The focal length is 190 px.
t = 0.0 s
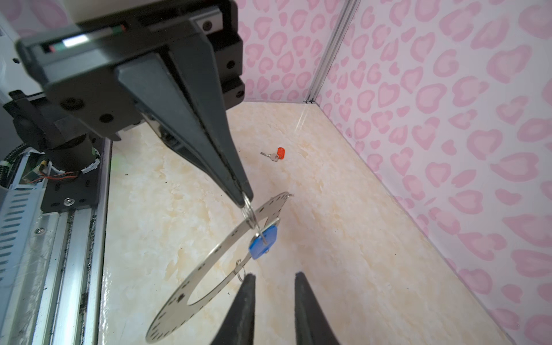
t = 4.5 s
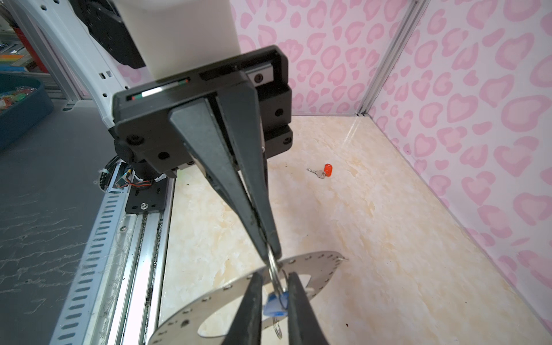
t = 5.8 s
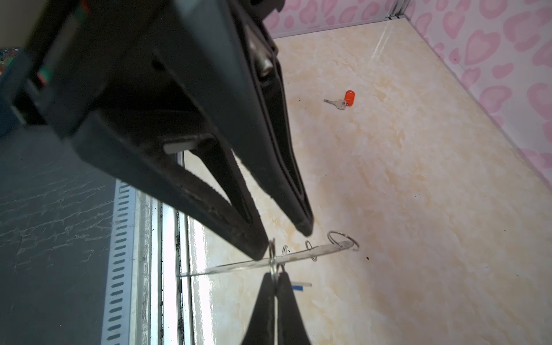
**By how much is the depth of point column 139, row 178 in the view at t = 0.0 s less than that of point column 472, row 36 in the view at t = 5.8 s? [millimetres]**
82 millimetres

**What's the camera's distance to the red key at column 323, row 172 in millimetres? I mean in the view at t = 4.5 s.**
551 millimetres

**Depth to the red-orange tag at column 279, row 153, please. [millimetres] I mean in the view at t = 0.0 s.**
565 millimetres

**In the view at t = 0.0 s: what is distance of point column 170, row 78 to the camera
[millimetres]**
89 millimetres

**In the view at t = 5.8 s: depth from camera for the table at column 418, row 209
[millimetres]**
368 millimetres

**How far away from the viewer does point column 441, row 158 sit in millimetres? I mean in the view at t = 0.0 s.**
513 millimetres

